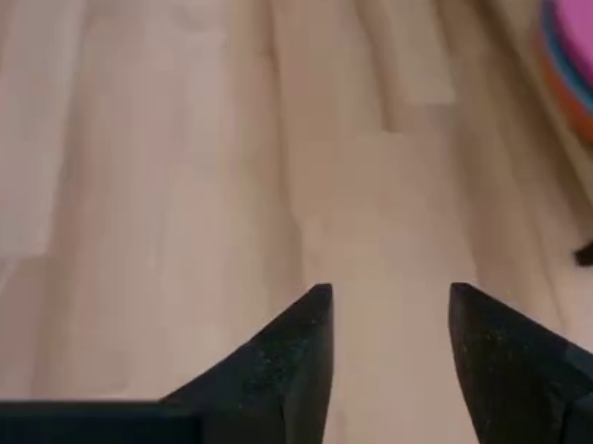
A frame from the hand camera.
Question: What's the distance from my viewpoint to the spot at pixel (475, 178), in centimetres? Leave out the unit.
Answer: 32.5

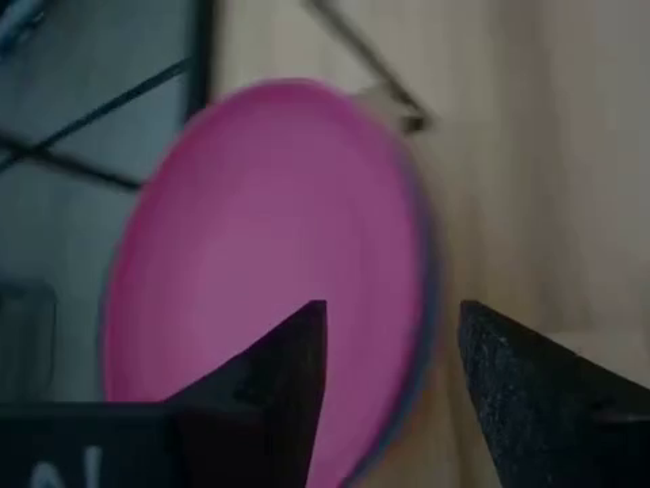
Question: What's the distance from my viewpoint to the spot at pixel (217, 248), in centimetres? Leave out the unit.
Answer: 23.7

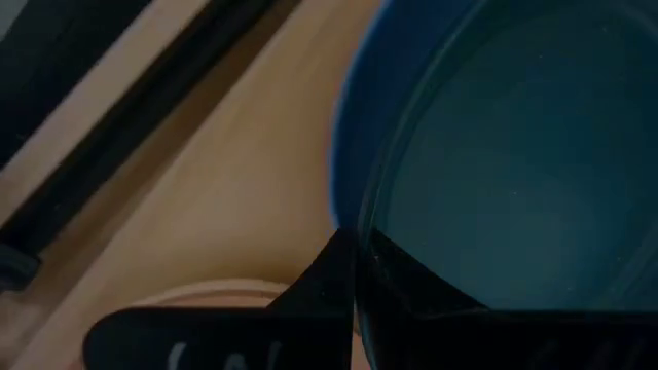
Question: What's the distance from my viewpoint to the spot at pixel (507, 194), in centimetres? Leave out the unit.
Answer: 12.9

